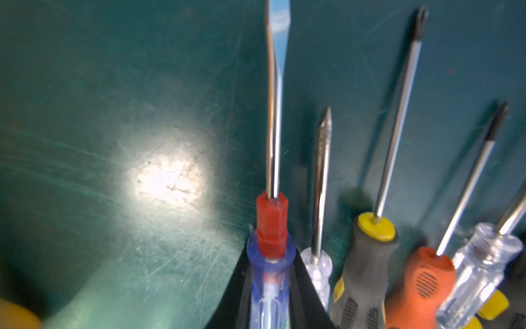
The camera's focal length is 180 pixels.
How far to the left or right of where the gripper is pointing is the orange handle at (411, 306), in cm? right 8.0
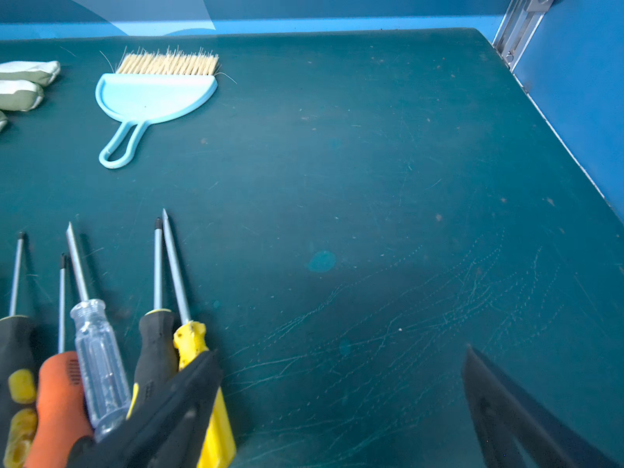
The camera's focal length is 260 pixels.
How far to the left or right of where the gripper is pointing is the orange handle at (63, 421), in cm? left 12.8
